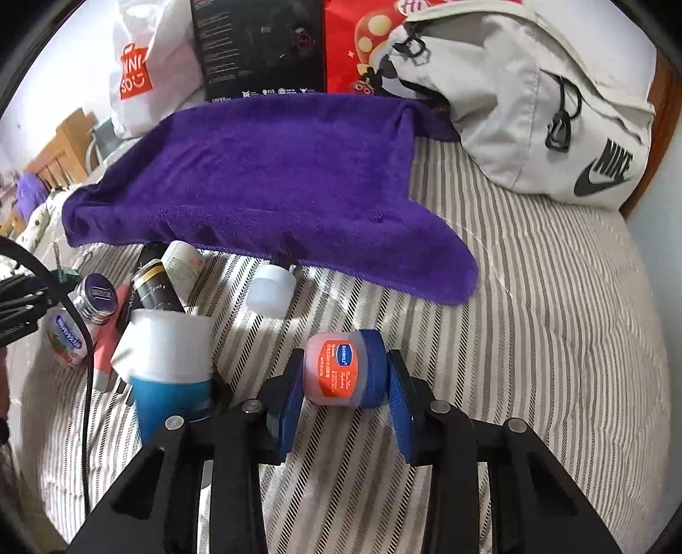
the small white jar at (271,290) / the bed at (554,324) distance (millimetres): 178
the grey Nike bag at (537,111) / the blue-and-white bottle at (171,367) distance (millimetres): 267
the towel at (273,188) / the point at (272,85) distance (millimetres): 247
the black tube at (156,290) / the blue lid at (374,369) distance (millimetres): 113
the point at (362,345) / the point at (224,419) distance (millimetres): 63
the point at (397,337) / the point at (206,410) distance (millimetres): 97
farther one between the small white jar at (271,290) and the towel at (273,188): towel
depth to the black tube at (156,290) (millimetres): 108
